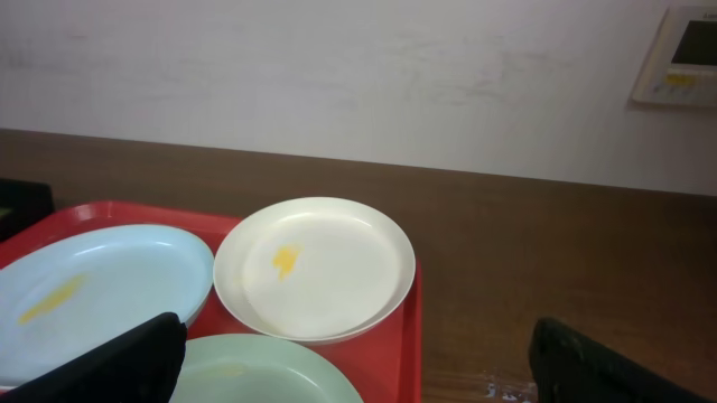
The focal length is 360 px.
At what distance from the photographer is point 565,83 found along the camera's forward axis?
0.529 meters

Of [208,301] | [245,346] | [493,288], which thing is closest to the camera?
[245,346]

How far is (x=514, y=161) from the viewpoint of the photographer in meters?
0.597

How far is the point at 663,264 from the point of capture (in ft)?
1.340

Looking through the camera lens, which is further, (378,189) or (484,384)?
(378,189)

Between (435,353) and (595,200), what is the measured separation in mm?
408

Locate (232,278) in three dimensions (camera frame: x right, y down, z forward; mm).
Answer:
(-111, 71, 329)

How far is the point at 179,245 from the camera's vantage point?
37.2 centimetres

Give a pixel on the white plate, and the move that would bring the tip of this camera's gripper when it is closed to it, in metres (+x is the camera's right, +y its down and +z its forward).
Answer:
(319, 269), offset (-0.034, 0.033, 0.260)

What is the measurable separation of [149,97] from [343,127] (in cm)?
33.8

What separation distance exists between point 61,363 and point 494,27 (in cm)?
59.7

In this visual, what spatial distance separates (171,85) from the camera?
0.604 meters

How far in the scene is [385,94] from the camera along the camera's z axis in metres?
0.569

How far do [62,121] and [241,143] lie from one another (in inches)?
13.50

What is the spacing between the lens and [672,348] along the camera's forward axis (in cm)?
30.4

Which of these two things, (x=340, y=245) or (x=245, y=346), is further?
(x=340, y=245)

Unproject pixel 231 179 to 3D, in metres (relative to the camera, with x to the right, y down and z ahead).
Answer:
(-0.185, -0.030, 0.541)

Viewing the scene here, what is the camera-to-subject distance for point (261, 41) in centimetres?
55.3
